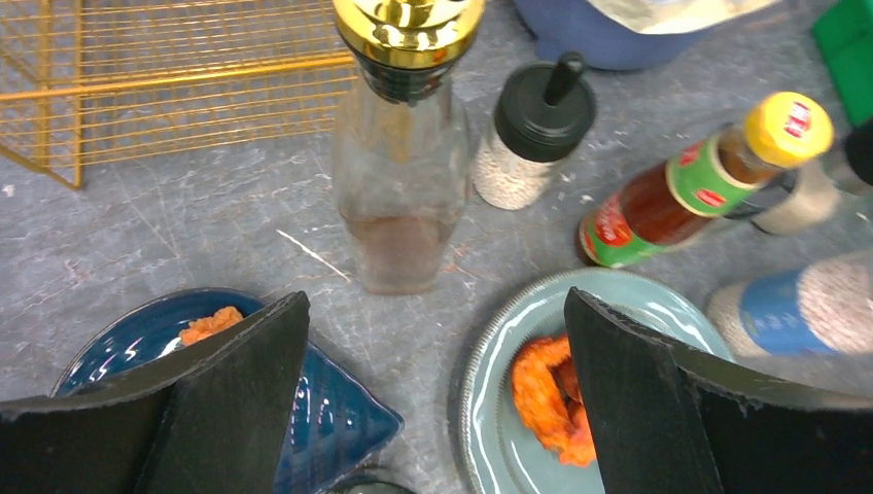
In real life, the one that is shorter in length out of the small bottle at (544, 112) and the yellow bottle cap at (790, 126) is the yellow bottle cap.
The yellow bottle cap at (790, 126), as compared with the shiny gold cap at (408, 33), is found further to the right in the image.
Moving the yellow bottle cap at (790, 126) over to the small bottle at (544, 112) requires a horizontal shift in the frame to the left.
Pushing the small bottle at (544, 112) to the shiny gold cap at (408, 33) moves it, in depth from the camera, closer
Pushing the shiny gold cap at (408, 33) to the yellow bottle cap at (790, 126) moves it, in depth from the camera, farther
